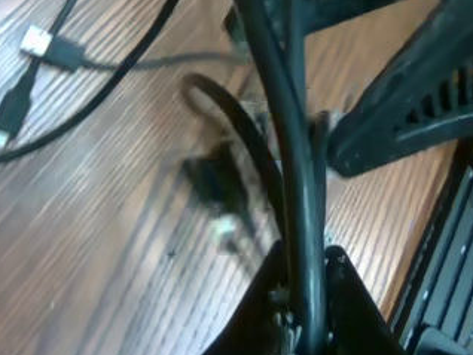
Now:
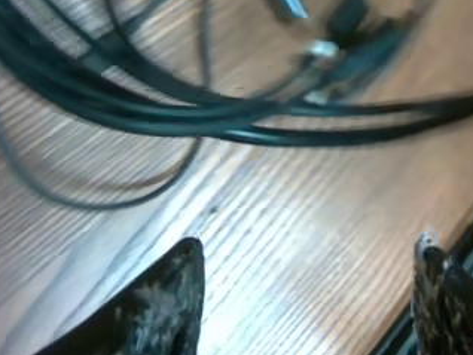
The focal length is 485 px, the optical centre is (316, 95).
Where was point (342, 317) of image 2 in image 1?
hidden
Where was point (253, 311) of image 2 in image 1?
hidden
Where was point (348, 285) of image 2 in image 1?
hidden
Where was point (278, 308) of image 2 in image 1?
hidden
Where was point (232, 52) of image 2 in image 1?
[146, 106]
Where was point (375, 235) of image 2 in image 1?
[345, 231]
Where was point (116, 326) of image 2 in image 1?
on the gripper
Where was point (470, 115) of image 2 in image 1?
hidden
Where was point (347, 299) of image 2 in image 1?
hidden
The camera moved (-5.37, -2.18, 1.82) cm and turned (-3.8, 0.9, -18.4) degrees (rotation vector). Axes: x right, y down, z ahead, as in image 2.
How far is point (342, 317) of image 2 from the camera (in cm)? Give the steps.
Same point in image 1: hidden, so can't triangulate
Depth by eye: about 32.5 cm
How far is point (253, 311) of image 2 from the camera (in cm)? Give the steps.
Same point in image 1: hidden, so can't triangulate
Depth by eye: about 28.7 cm
